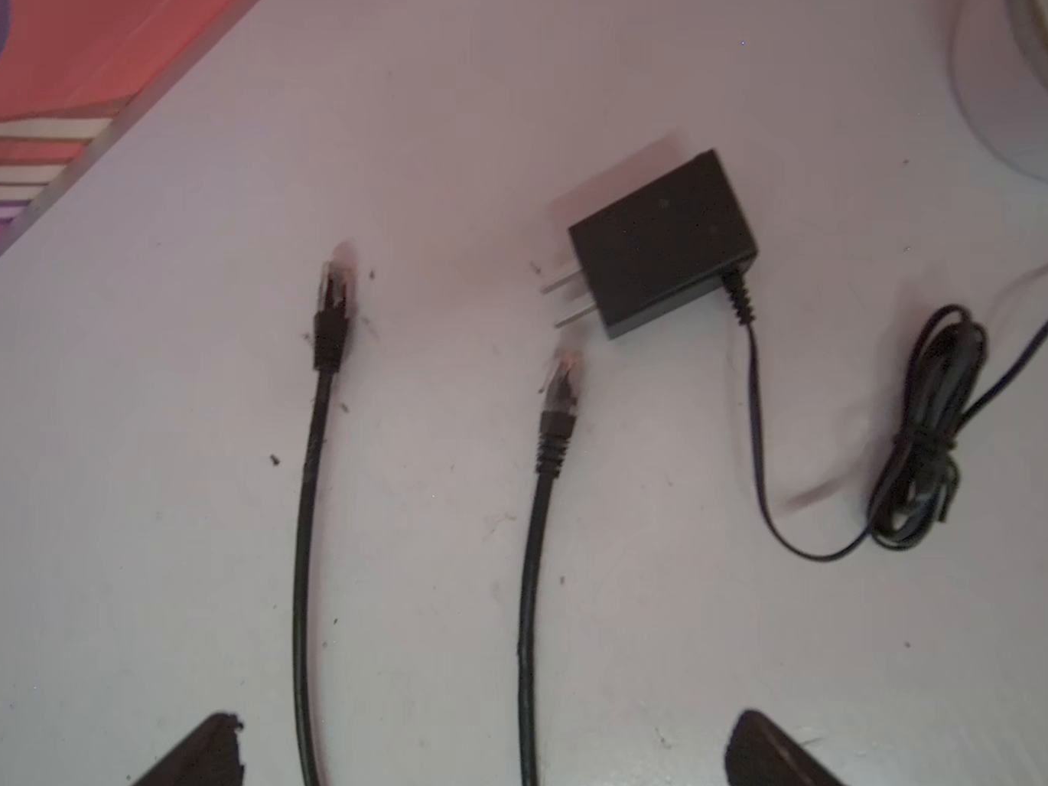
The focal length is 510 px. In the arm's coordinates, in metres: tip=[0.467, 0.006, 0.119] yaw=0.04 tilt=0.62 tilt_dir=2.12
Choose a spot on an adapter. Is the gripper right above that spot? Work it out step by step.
Adapter: at (660, 242)
Going straight down, the gripper lands at: (560, 609)
Gap right in the image ~ 0.039 m
Gap up in the image ~ 0.115 m
Image right, in the arm's axes = (cos(yaw), sin(yaw)) = (cos(0.04), sin(0.04)) = (0.999, 0.040)
Image up, in the arm's axes = (-sin(yaw), cos(yaw)) = (-0.040, 0.999)
Move = gap right * image right + gap up * image up = 0.039 * (0.999, 0.040) + 0.115 * (-0.040, 0.999) = (0.034, 0.116) m
Goal = tip + move = (0.467, 0.006) + (0.034, 0.116) = (0.501, 0.122) m
Length of the move = sqrt(0.034**2 + 0.116**2) = 0.121 m
Lined up (within 0.02 m)? 0.121 >= 0.02, so no
